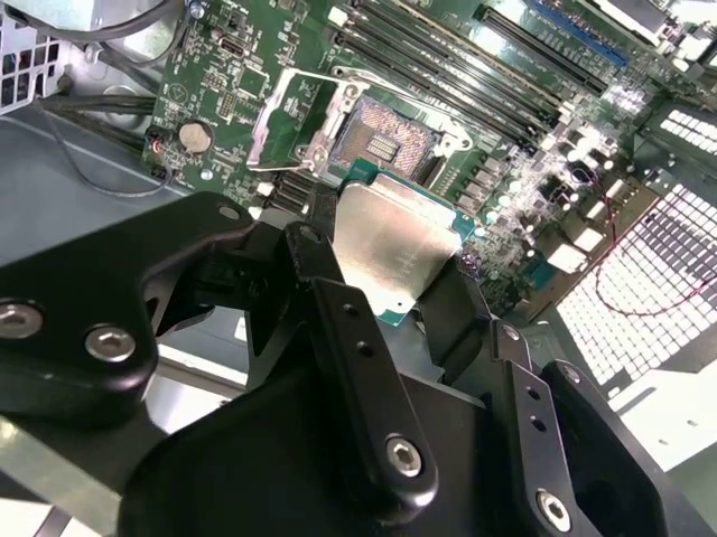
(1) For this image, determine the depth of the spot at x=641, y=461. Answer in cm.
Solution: Somewhere near 8.9 centimetres.
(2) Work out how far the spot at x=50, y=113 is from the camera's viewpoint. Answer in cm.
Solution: About 30.1 centimetres from the camera.
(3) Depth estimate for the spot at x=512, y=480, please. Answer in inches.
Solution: 2.8 inches from the camera.
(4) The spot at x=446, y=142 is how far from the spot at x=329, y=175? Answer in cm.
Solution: Best guess: 8.1 centimetres.
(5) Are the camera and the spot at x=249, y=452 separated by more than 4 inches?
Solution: No
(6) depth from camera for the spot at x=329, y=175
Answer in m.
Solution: Looks like 0.306 metres.
